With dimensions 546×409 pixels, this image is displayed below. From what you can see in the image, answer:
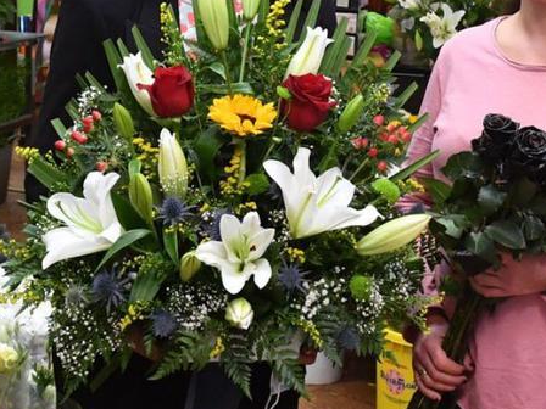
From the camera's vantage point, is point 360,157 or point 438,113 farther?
point 438,113

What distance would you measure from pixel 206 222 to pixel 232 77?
0.73 ft

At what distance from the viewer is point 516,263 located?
204 cm

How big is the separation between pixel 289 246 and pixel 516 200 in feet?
1.15

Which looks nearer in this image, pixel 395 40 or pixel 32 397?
pixel 32 397

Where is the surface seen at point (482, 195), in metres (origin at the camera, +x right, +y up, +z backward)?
(0.30, 0.01, -1.95)

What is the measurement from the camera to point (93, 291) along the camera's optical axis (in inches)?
71.3

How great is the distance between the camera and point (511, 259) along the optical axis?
205 centimetres

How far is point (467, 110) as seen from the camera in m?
2.18

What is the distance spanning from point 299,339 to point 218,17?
0.46m

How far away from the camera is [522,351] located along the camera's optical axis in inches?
83.6

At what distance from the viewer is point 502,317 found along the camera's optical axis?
214 cm

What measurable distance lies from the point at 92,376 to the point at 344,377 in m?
2.77

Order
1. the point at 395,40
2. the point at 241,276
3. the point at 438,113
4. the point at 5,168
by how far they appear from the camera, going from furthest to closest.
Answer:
the point at 5,168 → the point at 395,40 → the point at 438,113 → the point at 241,276

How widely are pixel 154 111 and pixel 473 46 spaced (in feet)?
2.16

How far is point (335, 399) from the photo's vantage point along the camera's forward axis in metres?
4.57

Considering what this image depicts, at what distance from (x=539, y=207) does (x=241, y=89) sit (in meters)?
0.46

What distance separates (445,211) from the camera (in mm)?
2020

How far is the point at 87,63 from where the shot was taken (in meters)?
2.28

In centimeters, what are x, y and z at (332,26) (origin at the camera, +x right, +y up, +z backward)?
(10, 32, -244)

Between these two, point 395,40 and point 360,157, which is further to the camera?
point 395,40

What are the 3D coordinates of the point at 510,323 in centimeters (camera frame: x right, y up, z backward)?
(37, -18, -213)

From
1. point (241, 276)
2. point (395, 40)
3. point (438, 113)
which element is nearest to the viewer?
point (241, 276)
